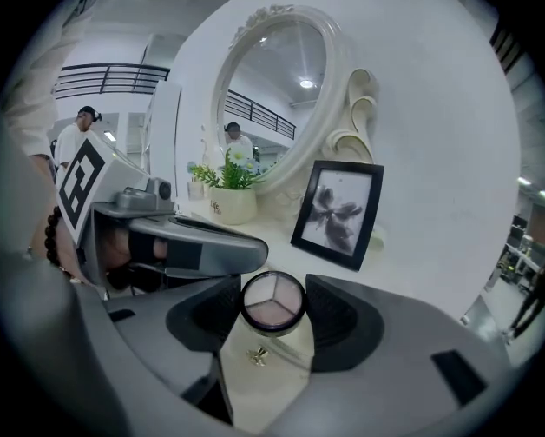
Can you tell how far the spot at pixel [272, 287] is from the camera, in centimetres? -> 9
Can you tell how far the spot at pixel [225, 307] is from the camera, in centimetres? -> 7
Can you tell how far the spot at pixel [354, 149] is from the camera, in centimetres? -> 19
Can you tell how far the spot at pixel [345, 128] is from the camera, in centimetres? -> 19
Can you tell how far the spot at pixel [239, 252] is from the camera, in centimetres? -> 10
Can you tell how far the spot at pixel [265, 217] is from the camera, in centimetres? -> 34
